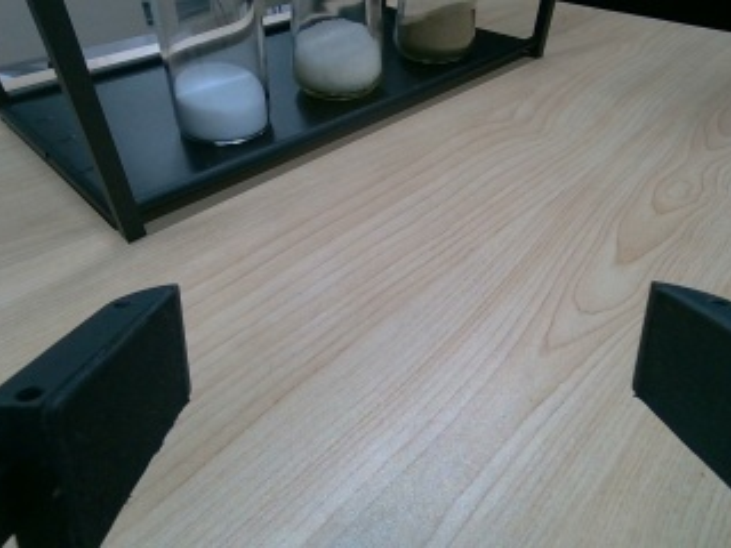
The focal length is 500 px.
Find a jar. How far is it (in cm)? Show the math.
Pixel: (209, 30)
Opposite edges: (168, 73), (266, 68)
Apparent size = √((266 − 168)² + (73 − 68)²) = 98 px
Physical size ≈ 5.4 cm
Depth = focal length × physical size ÷ apparent size = 500 × 5.4 ÷ 98 = 27.6 cm
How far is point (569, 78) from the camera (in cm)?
41.7
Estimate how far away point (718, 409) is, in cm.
7.1
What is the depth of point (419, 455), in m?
0.157
